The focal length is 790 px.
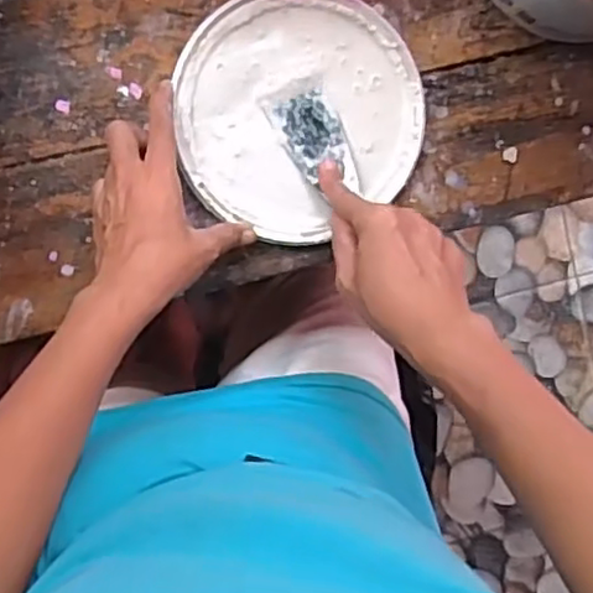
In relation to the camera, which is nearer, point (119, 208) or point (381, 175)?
point (119, 208)

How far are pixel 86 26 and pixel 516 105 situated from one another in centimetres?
31.8

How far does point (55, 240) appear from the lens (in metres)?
0.545

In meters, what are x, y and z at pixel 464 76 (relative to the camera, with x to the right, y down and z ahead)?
(0.124, -0.163, 0.578)

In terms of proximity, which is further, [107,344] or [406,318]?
[406,318]

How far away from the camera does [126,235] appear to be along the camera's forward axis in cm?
47.4

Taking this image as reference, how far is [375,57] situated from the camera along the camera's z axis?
0.555 metres

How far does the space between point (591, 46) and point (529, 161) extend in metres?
0.098

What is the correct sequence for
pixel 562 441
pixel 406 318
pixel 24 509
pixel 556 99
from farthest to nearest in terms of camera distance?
pixel 556 99, pixel 406 318, pixel 562 441, pixel 24 509

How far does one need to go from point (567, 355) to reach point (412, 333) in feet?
3.441

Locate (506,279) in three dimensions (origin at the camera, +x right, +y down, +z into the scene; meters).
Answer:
(0.362, -0.032, 1.385)

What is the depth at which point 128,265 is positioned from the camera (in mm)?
455

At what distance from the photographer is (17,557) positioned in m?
0.352

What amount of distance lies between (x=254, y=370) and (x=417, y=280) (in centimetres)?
19.4

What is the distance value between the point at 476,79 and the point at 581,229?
0.906 metres

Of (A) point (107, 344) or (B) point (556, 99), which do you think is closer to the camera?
(A) point (107, 344)

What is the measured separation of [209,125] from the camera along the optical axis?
0.545m

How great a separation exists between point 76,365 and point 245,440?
0.104 metres

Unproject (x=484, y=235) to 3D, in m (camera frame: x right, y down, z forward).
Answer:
(0.322, -0.106, 1.371)

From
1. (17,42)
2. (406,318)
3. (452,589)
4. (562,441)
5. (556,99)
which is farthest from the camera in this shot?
(556,99)

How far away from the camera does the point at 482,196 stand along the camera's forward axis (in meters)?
0.592

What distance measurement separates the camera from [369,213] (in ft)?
1.618

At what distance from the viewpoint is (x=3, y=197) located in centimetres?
53.4
